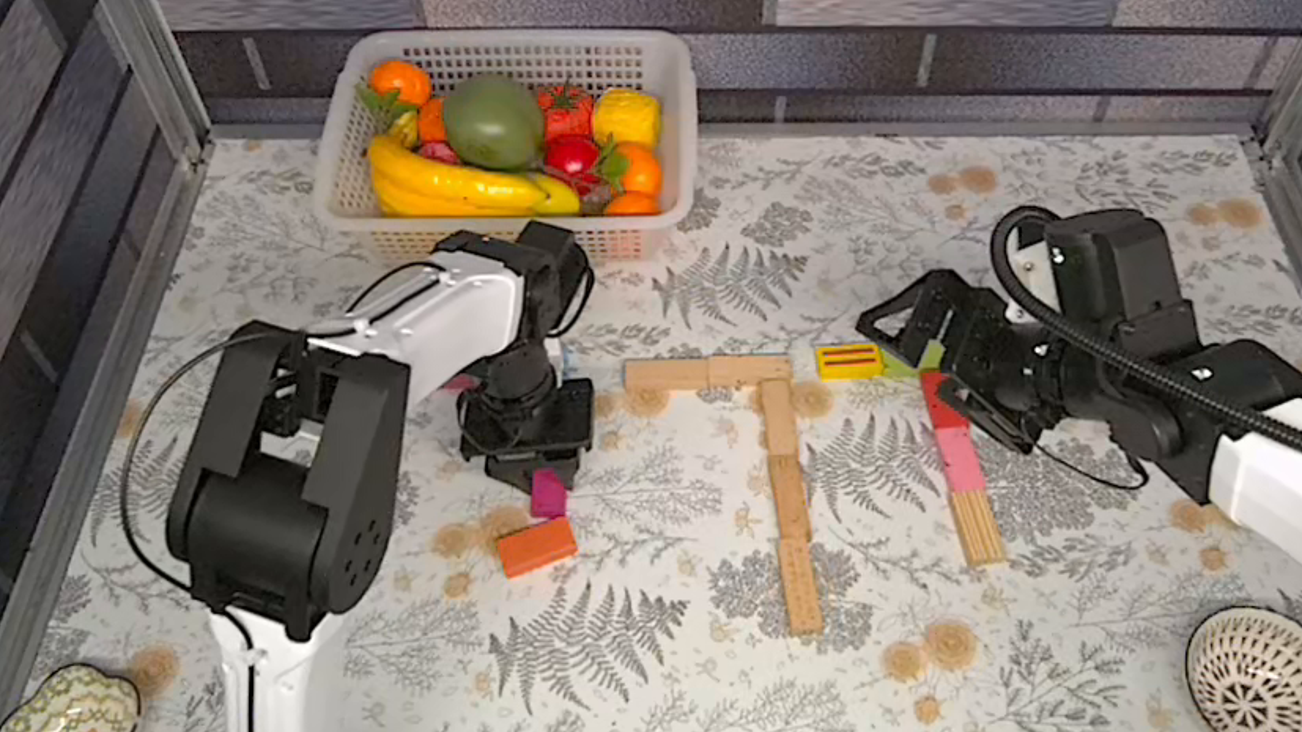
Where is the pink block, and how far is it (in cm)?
(958, 449), 98.5 cm
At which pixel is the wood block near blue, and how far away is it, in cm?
(778, 400), 101.7 cm
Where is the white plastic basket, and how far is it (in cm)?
(662, 62), 117.1 cm
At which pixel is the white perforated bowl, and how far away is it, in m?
(1266, 682), 0.849 m
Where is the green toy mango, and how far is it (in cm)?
(495, 123), 110.3 cm
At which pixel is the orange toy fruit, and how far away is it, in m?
(406, 79), 1.150 m
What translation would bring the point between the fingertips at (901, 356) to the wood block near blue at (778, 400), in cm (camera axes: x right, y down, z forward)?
-7.4, 5.9, 18.4
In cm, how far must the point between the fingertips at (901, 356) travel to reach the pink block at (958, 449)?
19.6
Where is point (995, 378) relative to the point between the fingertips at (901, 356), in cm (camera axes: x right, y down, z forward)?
4.0, 0.3, -10.3
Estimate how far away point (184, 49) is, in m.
1.19
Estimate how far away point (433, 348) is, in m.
0.64
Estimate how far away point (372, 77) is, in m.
1.16
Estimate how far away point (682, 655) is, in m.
0.88
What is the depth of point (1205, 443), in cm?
57.3
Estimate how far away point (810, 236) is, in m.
1.15
